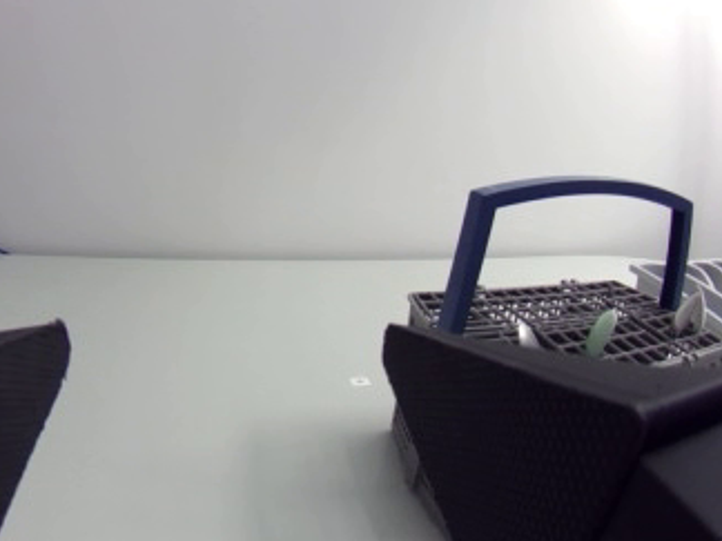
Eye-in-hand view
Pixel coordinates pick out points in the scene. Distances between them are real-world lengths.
As the crow flies, the spot at (x=221, y=70) to the spot at (x=279, y=237) is 281 mm.
Straight-line distance, the spot at (x=92, y=56) to the spot at (x=330, y=355): 554 mm.
The camera is separated from the spot at (x=221, y=70) by 692 mm.
The camera is separated from the spot at (x=114, y=515) by 267 mm.
The distance between the lens and the spot at (x=493, y=439) is 76 mm.
Of the spot at (x=475, y=70) and the spot at (x=92, y=56), the lower depth value goes to the spot at (x=92, y=56).
